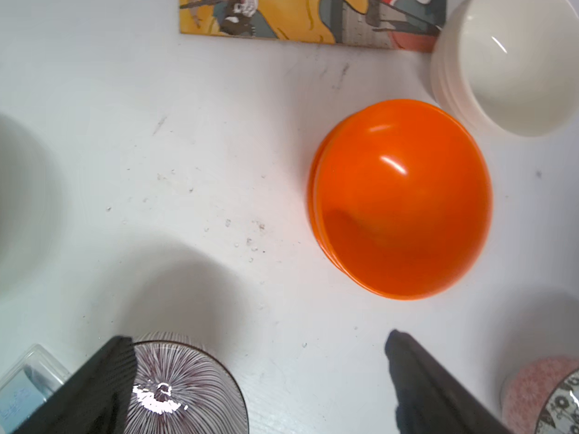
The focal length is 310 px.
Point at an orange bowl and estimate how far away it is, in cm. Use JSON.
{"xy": [399, 179], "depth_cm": 23.7}
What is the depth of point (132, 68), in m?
0.234
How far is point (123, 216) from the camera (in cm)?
23.1
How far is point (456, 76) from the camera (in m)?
0.220
